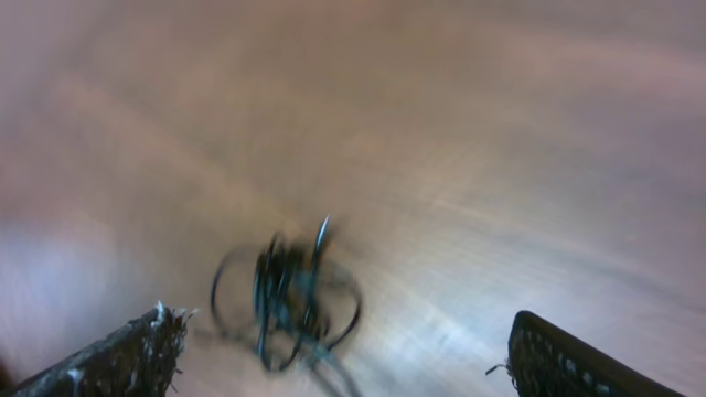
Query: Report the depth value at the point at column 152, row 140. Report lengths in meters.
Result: Looks like 0.570 m.
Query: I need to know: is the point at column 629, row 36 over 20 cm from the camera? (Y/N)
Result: Y
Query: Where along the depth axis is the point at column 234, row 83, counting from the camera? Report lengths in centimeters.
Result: Somewhere near 57.4 cm.
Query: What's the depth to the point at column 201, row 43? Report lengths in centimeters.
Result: About 64.6 cm.
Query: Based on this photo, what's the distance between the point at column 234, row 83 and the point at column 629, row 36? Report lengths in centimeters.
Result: Estimated: 53.2 cm.
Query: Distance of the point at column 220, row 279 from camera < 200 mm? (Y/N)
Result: N
